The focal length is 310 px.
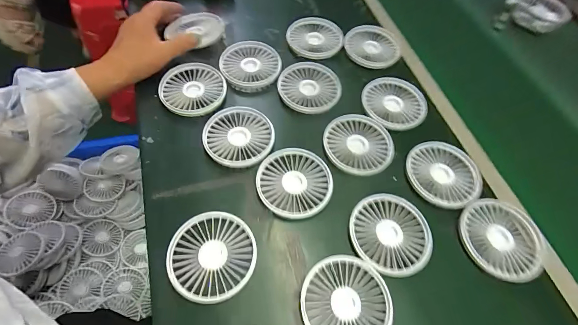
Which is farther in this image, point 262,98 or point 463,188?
point 262,98

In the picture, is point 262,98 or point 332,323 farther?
point 262,98

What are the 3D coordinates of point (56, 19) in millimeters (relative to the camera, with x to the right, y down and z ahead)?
(-851, -523, 1122)

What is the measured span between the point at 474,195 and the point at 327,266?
0.201 metres

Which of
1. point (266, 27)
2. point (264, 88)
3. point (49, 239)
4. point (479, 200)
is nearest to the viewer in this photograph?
point (479, 200)

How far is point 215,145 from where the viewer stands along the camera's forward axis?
0.389m

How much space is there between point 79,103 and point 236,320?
1.049 feet

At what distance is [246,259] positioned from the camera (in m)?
0.323

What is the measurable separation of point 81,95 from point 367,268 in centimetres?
39.4

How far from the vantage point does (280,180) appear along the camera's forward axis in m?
0.367

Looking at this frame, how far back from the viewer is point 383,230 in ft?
1.134

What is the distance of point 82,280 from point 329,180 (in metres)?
0.621

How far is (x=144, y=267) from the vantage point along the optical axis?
27.91 inches

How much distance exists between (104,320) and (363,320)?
1.095 ft

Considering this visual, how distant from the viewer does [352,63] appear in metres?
0.496

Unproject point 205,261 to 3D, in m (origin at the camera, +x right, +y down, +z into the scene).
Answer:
(-0.087, 0.103, 0.319)

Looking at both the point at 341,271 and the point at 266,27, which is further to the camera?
the point at 266,27

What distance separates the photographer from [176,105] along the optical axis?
403 millimetres

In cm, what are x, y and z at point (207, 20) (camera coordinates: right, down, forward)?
(-12.9, -22.5, 48.6)

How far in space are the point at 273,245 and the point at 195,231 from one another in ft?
0.289

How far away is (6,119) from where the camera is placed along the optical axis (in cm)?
33.5

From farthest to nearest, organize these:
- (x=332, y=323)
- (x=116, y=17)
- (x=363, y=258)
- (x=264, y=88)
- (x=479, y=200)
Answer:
(x=116, y=17)
(x=264, y=88)
(x=479, y=200)
(x=363, y=258)
(x=332, y=323)

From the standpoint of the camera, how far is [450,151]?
15.83 inches
